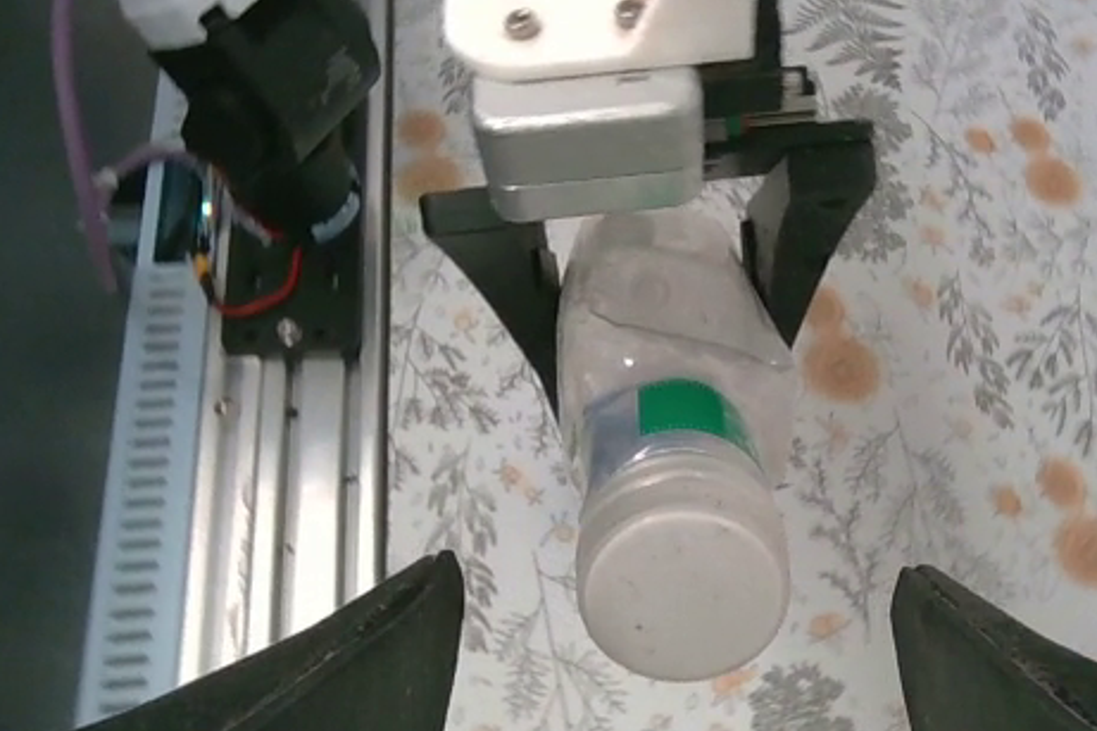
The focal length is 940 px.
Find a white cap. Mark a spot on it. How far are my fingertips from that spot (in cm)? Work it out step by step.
Where the fingertips would meet: pixel (676, 583), depth ≈ 14.9 cm
White cap: pixel (679, 539), depth ≈ 17.3 cm
Ahead = object depth - fingertip depth = 17.3 - 14.9 = 2.4 cm
Right of the fingertips ≈ 0.0 cm
Down from the fingertips ≈ -0.5 cm
Total distance = √(ahead² + right² + down²) = √(2.4² + 0.0² + (-0.5)²) = 2.5 cm
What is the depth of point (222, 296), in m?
0.50
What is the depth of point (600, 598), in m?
0.18
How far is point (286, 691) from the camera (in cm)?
9.0
